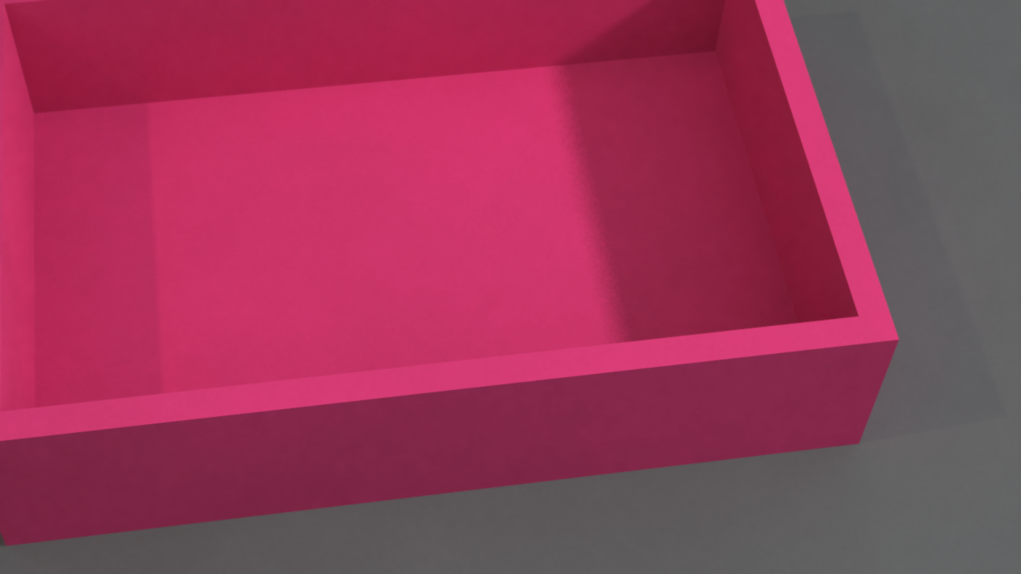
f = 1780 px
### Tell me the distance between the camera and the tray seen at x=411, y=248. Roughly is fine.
35 centimeters

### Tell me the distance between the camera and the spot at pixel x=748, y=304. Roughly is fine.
34 centimeters

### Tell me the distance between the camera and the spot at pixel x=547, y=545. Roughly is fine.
32 centimeters

